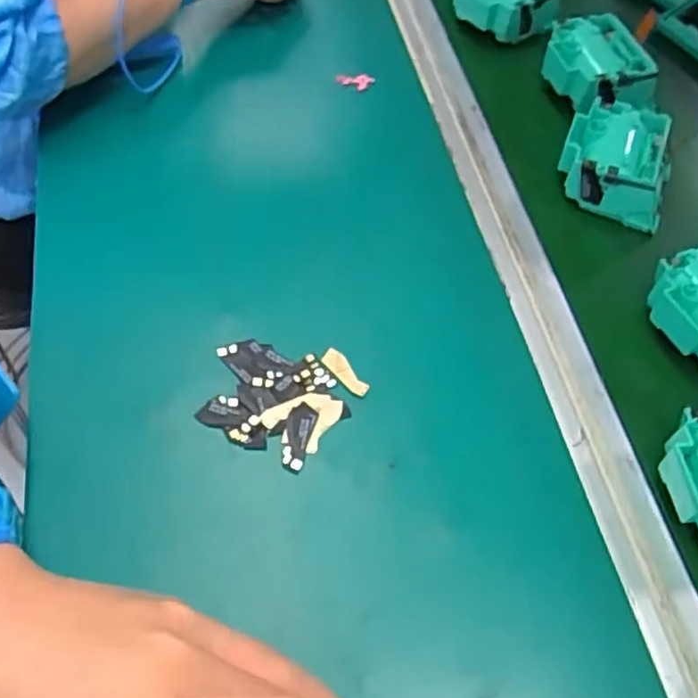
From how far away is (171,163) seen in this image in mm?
540

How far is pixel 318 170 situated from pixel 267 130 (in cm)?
5.8

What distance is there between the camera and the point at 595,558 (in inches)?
13.49

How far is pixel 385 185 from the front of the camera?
1.721 feet

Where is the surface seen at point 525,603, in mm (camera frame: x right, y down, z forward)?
(87, 127, 327)

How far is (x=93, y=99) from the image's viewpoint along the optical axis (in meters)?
0.548

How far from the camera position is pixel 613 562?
0.344 m

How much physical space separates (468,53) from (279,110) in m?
0.207

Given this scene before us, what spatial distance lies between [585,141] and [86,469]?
1.317 feet

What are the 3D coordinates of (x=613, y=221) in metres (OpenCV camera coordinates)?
(0.186, -0.087, 0.494)

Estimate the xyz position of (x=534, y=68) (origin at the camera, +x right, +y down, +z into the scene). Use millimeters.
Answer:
(157, -237, 610)

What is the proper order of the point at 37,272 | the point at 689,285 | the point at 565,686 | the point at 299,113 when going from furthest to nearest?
1. the point at 299,113
2. the point at 37,272
3. the point at 689,285
4. the point at 565,686

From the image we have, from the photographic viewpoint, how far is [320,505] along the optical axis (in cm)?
35.0

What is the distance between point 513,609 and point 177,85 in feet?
1.577

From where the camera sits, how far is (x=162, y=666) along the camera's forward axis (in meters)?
0.183

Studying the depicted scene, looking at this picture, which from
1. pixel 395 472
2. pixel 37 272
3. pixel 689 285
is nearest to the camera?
pixel 395 472

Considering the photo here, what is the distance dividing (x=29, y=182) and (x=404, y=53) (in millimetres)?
348

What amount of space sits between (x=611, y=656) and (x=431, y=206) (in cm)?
32.0

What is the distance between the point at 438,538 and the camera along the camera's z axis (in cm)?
34.0

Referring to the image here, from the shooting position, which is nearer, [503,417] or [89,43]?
[503,417]

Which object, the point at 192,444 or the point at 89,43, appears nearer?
the point at 192,444

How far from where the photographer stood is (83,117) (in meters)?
0.543

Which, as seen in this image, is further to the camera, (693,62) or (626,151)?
(693,62)
